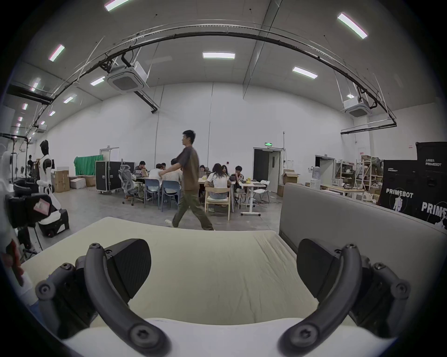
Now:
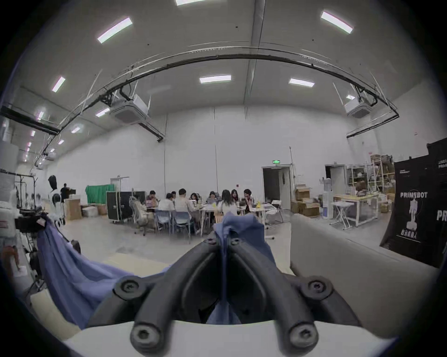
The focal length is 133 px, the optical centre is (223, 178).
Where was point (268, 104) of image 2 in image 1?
[268, 88]
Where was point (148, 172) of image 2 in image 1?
[139, 143]
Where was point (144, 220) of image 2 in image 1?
[135, 189]
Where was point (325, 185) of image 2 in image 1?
[314, 173]
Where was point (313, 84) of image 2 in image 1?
[316, 76]
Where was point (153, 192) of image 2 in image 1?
[143, 163]
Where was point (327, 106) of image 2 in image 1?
[327, 100]
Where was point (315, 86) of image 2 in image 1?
[317, 78]
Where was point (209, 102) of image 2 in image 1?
[209, 78]
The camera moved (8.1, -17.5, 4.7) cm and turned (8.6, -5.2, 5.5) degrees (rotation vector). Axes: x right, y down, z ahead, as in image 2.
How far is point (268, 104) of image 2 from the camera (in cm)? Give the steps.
Same point in image 1: (268, 88)
Lens distortion: too large to triangulate
Depth by eye ≈ 609.0 cm
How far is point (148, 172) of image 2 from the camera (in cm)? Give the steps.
Same point in image 1: (139, 143)
Lens distortion: too large to triangulate
Depth by eye ≈ 615.6 cm
